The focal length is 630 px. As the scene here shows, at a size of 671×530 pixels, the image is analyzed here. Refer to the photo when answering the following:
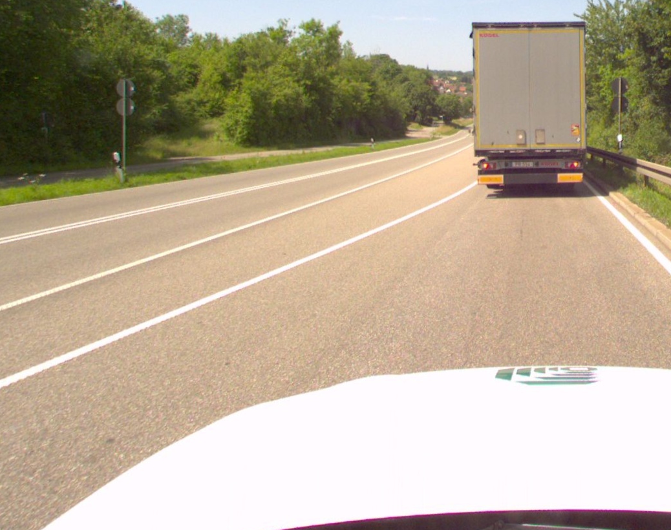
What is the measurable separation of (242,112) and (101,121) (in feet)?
50.1

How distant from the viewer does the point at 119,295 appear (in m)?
7.14

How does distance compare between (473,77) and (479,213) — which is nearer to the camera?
(479,213)

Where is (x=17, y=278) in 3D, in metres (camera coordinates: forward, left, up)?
(8.51, 3.26, -0.03)

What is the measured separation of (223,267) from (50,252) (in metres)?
3.18

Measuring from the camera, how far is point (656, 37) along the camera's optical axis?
59.9ft

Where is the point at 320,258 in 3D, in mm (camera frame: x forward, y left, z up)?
(8237, 105, 89)

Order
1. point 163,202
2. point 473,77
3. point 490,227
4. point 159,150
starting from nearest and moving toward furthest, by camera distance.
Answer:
point 490,227 < point 473,77 < point 163,202 < point 159,150

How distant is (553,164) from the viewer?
1346 cm

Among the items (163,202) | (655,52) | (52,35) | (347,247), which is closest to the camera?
(347,247)

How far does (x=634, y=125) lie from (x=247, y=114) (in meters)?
32.5

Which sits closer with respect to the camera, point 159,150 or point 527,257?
point 527,257

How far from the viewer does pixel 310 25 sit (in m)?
73.3

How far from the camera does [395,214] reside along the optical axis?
11881 mm

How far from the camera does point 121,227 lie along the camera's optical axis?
492 inches

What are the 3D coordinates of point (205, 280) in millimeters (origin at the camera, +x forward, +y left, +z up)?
(7543, 1238, -108)

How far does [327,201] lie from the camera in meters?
14.9

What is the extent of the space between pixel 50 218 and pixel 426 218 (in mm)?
7303

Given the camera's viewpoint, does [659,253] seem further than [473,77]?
No

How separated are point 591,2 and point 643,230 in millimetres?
31399

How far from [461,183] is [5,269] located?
11.6 meters

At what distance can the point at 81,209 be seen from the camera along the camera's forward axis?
1575cm

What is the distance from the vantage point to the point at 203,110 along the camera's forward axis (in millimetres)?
74738
